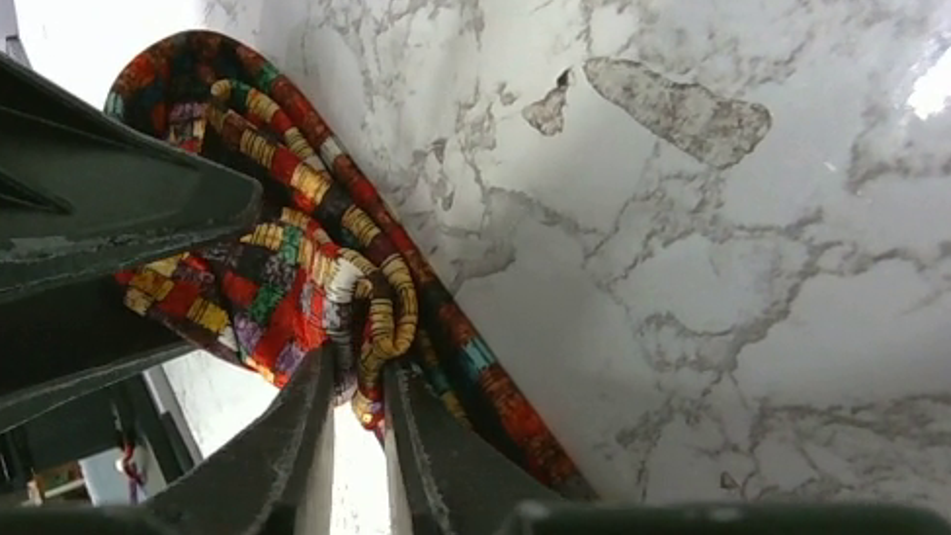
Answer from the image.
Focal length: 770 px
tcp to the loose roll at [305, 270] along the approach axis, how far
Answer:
16 mm more.
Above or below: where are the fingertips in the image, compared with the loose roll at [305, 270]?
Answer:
In the image, the fingertips are below the loose roll at [305, 270].
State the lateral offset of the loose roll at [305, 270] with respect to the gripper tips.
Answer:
Around 11 mm to the left.
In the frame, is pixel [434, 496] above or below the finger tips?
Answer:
In the frame, pixel [434, 496] is below the finger tips.
